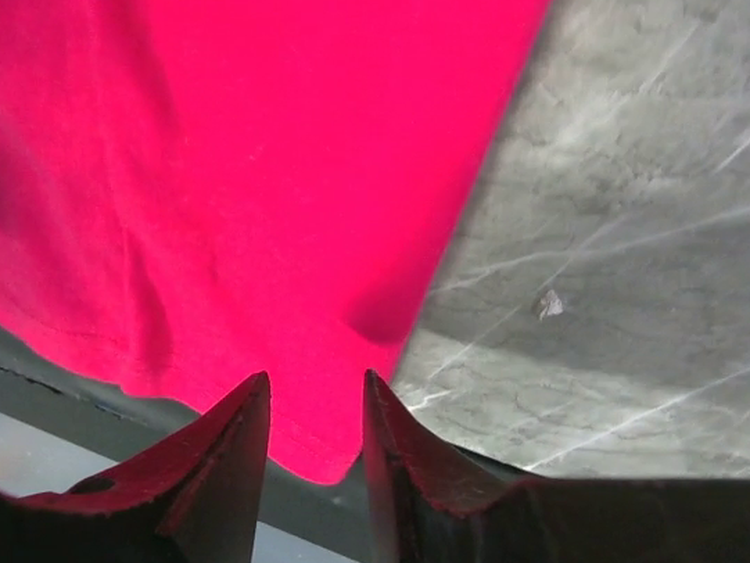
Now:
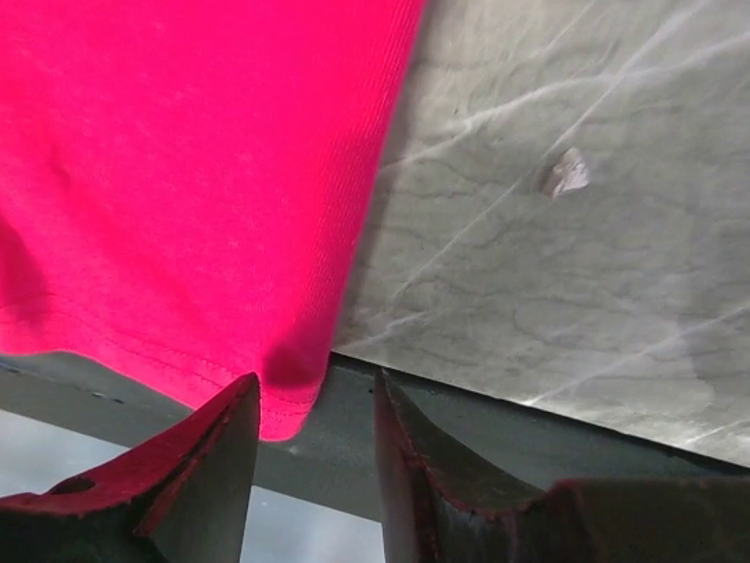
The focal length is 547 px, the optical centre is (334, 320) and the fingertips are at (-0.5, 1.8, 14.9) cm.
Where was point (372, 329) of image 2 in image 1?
[412, 400]
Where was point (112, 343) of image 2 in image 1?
[209, 394]
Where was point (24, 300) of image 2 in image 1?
[155, 356]
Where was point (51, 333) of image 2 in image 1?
[165, 383]
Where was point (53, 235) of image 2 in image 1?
[192, 314]
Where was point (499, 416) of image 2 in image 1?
[505, 474]
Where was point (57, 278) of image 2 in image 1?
[182, 341]
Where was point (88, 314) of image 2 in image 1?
[196, 370]
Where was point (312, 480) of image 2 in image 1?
[347, 532]
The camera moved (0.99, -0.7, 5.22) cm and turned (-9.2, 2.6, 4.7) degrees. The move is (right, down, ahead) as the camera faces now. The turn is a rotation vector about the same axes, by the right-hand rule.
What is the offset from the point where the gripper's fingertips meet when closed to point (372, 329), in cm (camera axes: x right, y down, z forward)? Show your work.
In image 1: (412, 400)
Lens distortion: small
Without the rotation = (412, 400) rotated by (9.2, -2.6, -4.7) degrees = (389, 306)
Shift in y = 306 - 329 = -23 px
Pixels from centre = 306 - 320 = -14 px
Depth = (focal length × move down - pixels from centre × move ahead) / shift = (547 × (-0.7) - (-14) × 5.22) / (-23) = (-382.9 - (-73.08)) / (-23) = -309.82 / (-23) = 13.5 cm
Right of the camera = (x - centre x) × depth / focal length = (372 - 334) × 13.5 / 547 = 0.9 cm
Down from the camera = (y - centre y) × depth / focal length = (329 - 320) × 13.5 / 547 = 0.2 cm
From the fingertips = (right, down, depth) - fingertips = (0.9, 0.2, 13.5) - (-0.5, 1.8, 14.9) = (1.4, -1.6, -1.4) cm
Between the fingers? no
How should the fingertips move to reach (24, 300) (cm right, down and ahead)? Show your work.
In image 1: (155, 356)
Lens distortion: small
Without the rotation = (155, 356) rotated by (9.2, -2.6, -4.7) degrees = (127, 284)
Shift in x = 127 - 24 = 103 px
Pixels from centre = 127 - 334 = -207 px
Depth = (focal length × move right - pixels from centre × move ahead) / shift = (547 × 0.99 - (-207) × 5.22) / 103 = (541.53 - (-1080.54)) / 103 = 1622.07 / 103 = 15.7 cm
Right of the camera = (x - centre x) × depth / focal length = (24 - 334) × 15.7 / 547 = -8.9 cm
Down from the camera = (y - centre y) × depth / focal length = (300 - 320) × 15.7 / 547 = -0.6 cm
From the fingertips = (right, down, depth) - fingertips = (-8.9, -0.6, 15.7) - (-0.5, 1.8, 14.9) = (-8.4, -2.4, 0.8) cm
Between the fingers? no
